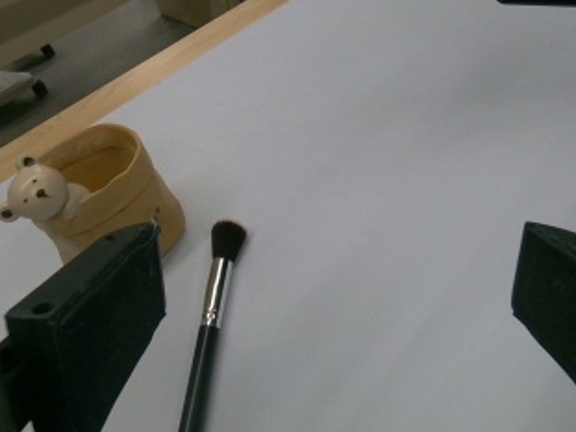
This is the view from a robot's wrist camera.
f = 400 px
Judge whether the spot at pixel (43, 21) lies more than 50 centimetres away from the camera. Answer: Yes
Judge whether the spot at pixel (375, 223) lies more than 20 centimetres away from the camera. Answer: Yes
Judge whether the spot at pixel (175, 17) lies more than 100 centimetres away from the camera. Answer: Yes
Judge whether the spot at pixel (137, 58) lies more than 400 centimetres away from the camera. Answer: No
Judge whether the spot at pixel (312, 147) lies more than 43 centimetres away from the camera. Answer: No
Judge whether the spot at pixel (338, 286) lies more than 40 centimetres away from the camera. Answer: No
